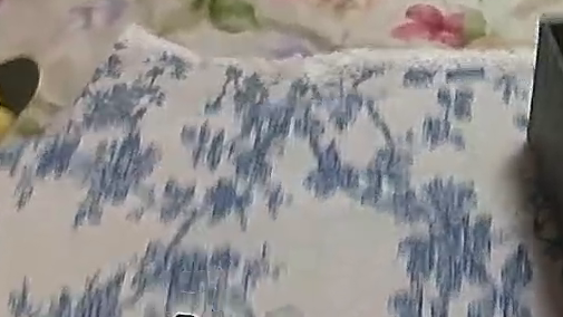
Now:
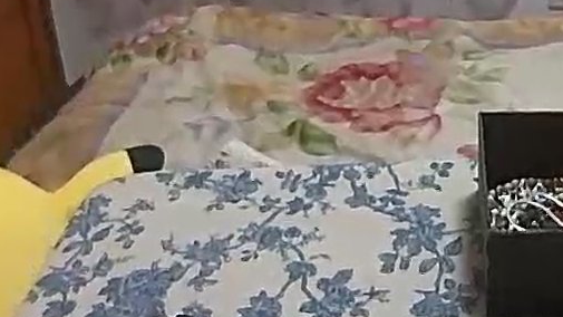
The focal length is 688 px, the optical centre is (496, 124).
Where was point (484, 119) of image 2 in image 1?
[538, 29]
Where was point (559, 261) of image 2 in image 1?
out of view
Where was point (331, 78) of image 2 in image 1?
out of view
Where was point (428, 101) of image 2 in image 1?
out of view
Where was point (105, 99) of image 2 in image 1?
out of view
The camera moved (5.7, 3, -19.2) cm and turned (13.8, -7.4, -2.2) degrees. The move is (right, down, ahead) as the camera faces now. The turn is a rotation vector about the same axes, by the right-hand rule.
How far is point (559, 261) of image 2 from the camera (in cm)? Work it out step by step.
Match in image 1: out of view, so can't triangulate
Estimated depth ~ 32.7 cm
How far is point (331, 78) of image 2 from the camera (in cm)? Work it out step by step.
Match in image 1: out of view, so can't triangulate
Estimated depth ~ 128.5 cm
